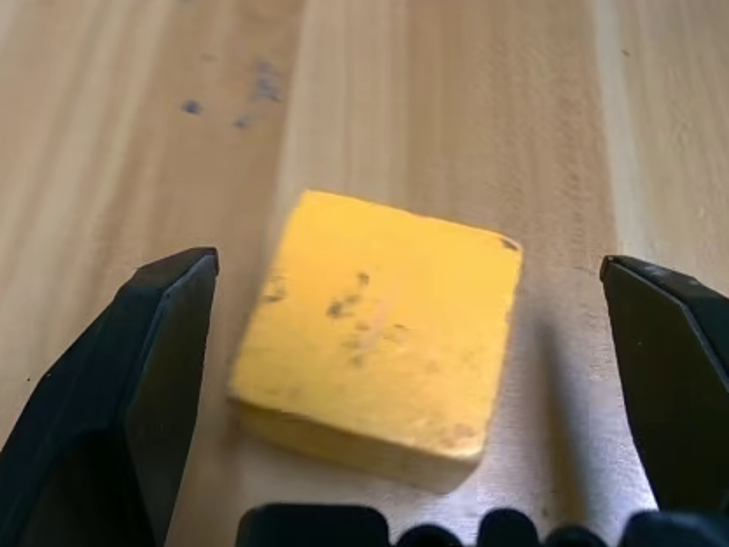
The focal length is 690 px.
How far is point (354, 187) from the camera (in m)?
0.16
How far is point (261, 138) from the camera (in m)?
0.17
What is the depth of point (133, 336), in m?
0.09
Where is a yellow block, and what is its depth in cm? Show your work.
Location: (378, 338)
Edges: (263, 292), (503, 353)
Apparent size = sqrt((503 - 263)**2 + (353 - 292)**2) = 248 px
Actual size ~ 3.8 cm
Distance = focal length * actual size / apparent size = 690 * 3.8 / 248 = 10.6 cm
